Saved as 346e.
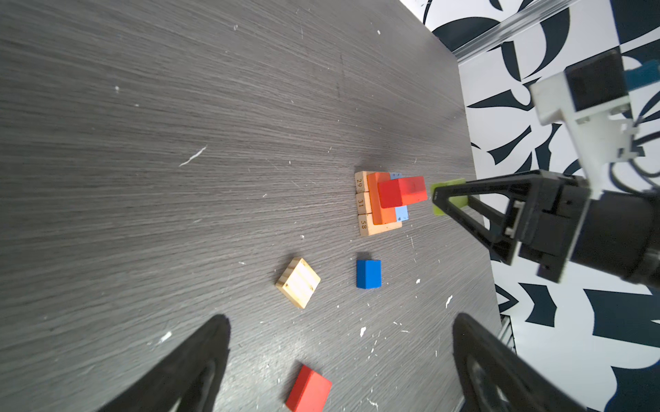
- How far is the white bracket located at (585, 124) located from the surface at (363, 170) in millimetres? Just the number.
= 203
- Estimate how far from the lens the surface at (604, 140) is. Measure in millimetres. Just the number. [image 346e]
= 163
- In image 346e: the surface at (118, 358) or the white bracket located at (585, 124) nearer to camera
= surface at (118, 358)
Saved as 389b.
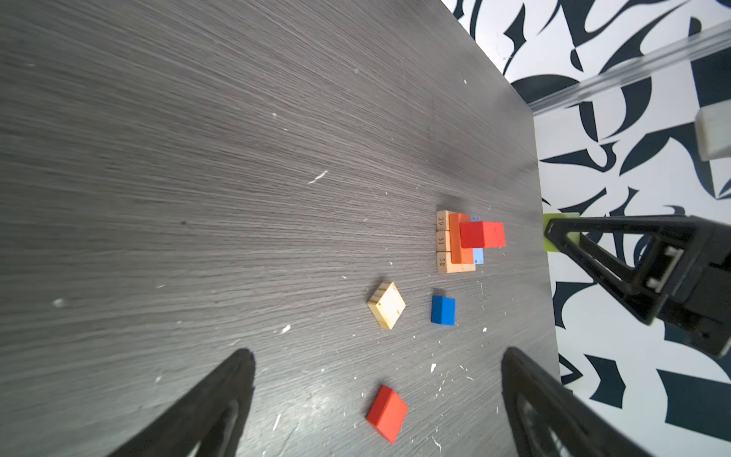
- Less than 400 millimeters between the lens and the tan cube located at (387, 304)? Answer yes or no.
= yes
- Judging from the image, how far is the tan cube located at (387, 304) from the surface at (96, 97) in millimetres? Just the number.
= 236
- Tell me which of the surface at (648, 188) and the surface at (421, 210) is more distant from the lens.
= surface at (648, 188)
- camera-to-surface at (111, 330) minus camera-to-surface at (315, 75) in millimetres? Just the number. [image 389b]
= -104
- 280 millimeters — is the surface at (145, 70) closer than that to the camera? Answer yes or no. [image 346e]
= yes
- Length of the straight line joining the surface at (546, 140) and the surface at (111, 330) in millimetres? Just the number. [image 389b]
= 924
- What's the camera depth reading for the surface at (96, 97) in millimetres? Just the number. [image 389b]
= 136
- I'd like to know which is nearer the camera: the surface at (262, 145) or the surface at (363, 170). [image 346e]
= surface at (262, 145)
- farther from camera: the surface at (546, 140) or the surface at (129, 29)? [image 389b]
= surface at (546, 140)
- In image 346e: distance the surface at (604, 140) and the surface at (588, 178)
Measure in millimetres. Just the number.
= 26
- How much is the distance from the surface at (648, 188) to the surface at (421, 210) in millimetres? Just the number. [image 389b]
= 640
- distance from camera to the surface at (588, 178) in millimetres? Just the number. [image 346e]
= 166
